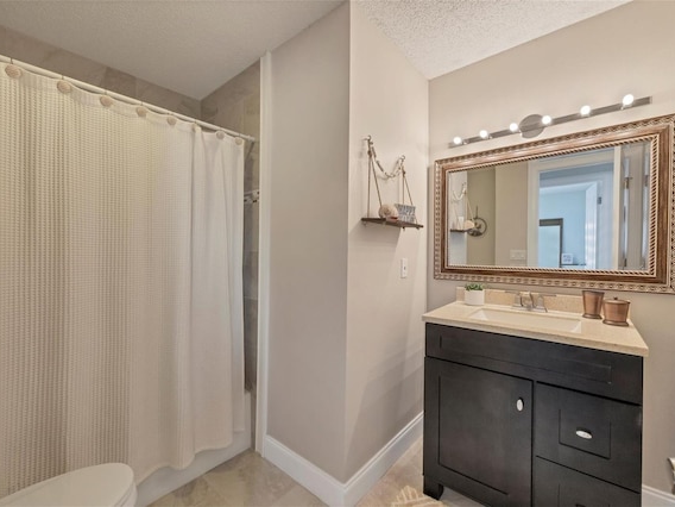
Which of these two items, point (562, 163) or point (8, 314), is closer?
point (8, 314)

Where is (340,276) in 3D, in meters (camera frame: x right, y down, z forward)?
(0.01, 0.11, 1.53)

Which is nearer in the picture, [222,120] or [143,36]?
[143,36]

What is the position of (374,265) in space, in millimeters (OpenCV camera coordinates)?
(202, 68, 1694)

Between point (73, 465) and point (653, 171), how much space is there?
3.00 metres

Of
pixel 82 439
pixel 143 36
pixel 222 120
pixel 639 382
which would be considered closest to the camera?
pixel 639 382

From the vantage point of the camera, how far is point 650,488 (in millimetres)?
1531

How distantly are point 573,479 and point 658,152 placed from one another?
151cm

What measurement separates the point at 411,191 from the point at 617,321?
1.22 metres

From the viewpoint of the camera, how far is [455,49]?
1.89 m

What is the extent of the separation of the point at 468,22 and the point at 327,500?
2590 mm

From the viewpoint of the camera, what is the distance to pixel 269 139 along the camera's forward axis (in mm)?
1920

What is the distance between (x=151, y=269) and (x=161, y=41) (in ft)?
4.41

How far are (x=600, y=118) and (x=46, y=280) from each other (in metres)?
2.77

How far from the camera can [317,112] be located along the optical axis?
1651mm

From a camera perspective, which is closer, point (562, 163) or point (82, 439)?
point (82, 439)

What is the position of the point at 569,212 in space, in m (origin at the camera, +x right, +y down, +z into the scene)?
(1.26, -0.22, 1.72)

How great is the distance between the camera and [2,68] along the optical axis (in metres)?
1.18

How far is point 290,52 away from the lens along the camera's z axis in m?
1.80

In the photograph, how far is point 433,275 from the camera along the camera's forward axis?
220cm

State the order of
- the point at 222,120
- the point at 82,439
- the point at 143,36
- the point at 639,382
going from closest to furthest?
1. the point at 639,382
2. the point at 82,439
3. the point at 143,36
4. the point at 222,120

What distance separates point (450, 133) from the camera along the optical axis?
2131 millimetres

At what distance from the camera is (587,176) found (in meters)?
1.69
